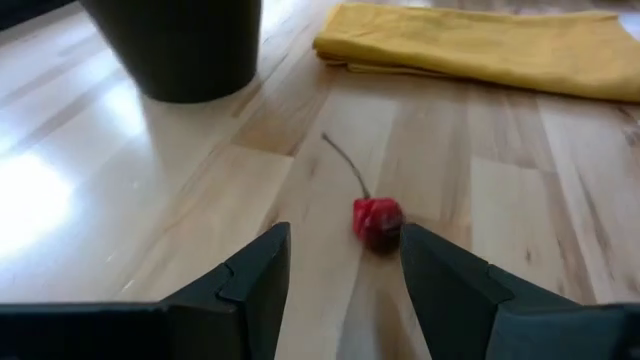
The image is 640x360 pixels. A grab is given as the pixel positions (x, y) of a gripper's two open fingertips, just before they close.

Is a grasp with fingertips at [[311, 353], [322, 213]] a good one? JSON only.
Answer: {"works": false, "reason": "misses"}

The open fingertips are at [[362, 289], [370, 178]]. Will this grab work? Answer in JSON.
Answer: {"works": true}

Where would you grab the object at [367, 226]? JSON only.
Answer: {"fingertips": [[367, 267], [379, 195]]}

